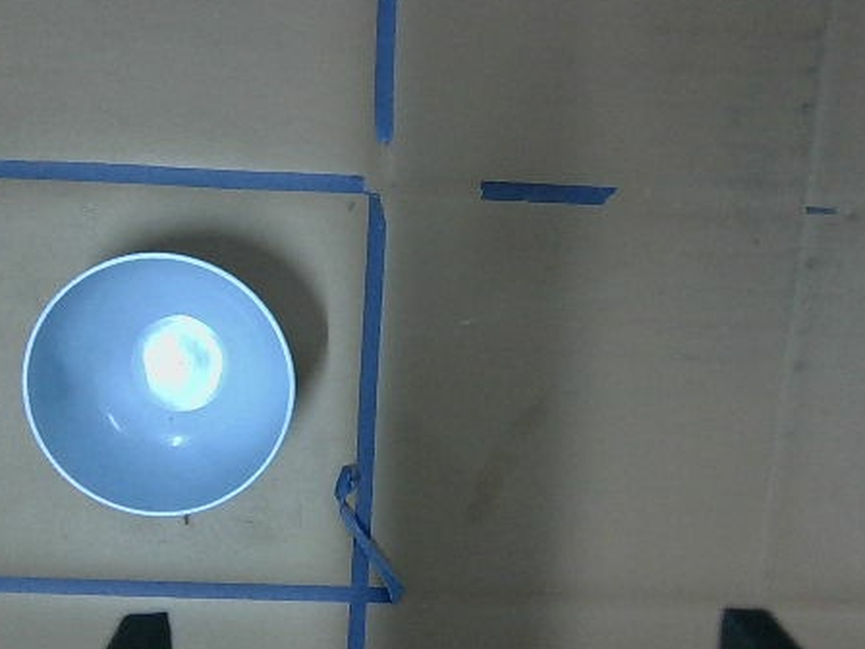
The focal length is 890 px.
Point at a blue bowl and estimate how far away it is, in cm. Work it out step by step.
Location: (159, 383)
Edges: (24, 384), (294, 384)
Size in pixels = 294 - 24 = 270 px
Actual size ≈ 13.6 cm
Distance = focal length * actual size / size in pixels = 890 * 13.6 / 270 = 44.8 cm
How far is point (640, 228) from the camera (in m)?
0.489
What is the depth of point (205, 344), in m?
0.492
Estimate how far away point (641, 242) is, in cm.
49.0
